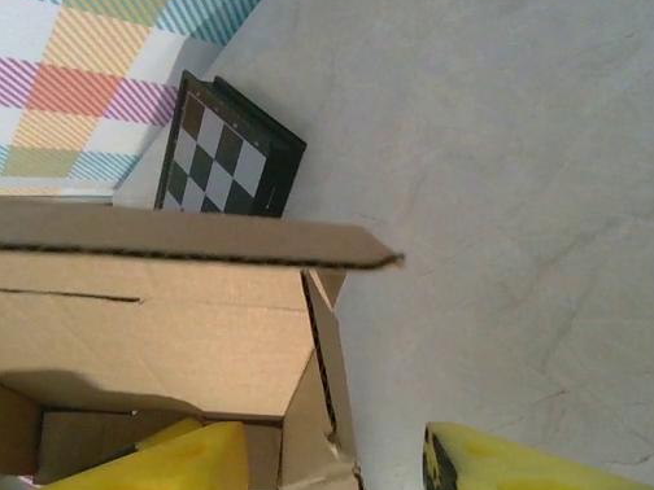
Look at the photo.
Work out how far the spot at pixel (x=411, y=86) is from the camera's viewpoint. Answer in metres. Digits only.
0.387

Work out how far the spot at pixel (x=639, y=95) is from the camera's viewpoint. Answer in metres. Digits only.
0.277

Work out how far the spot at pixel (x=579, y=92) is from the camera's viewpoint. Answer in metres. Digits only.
0.299

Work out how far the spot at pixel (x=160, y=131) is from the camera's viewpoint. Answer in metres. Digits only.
0.714

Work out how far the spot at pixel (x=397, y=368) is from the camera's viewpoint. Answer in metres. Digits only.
0.415

